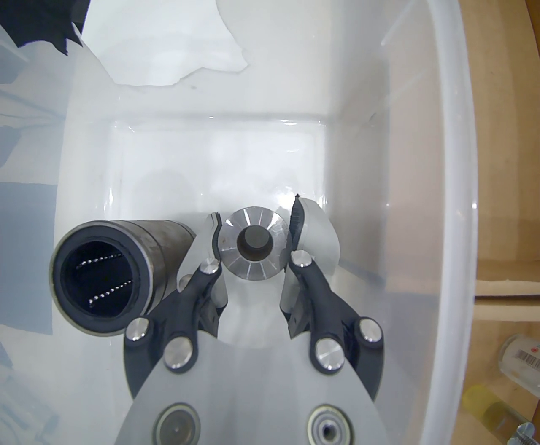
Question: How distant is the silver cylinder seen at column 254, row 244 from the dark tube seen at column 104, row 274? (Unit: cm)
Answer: about 8.5cm

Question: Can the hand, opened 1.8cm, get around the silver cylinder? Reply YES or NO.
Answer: NO

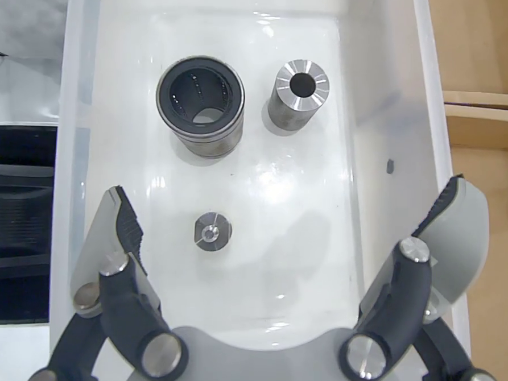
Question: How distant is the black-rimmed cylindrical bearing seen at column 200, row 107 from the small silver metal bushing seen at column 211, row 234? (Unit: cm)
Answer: about 10.5cm

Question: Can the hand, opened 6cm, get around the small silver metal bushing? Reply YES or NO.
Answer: YES

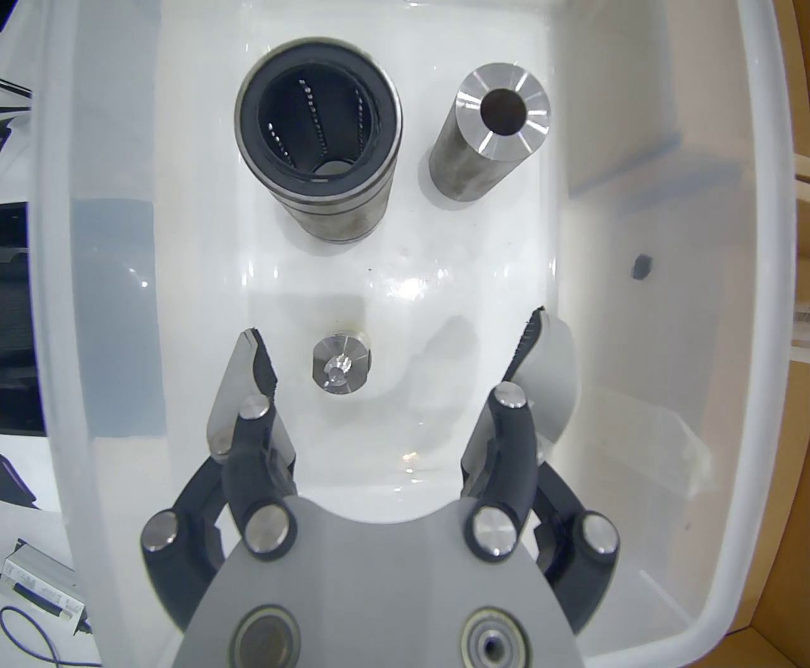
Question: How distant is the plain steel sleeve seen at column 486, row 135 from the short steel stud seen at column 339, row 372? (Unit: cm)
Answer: about 10.7cm

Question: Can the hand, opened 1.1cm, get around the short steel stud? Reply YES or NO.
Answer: NO

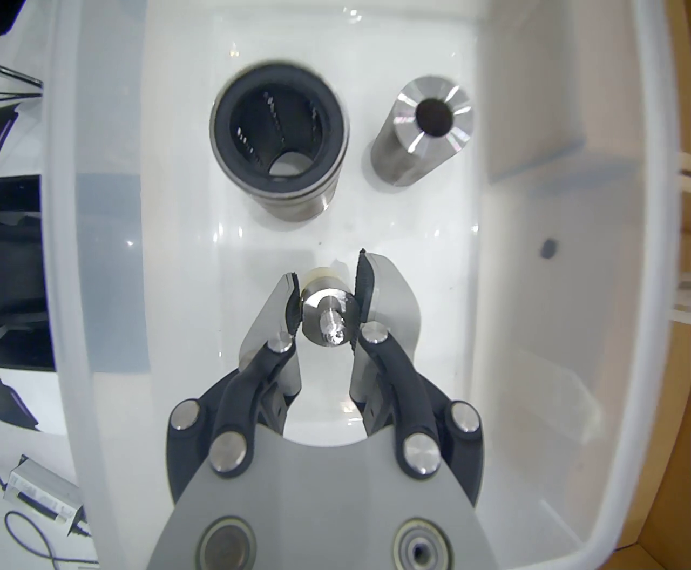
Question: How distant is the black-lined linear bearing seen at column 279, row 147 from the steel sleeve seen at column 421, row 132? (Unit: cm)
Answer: about 7.7cm

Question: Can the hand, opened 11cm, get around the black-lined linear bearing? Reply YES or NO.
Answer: YES

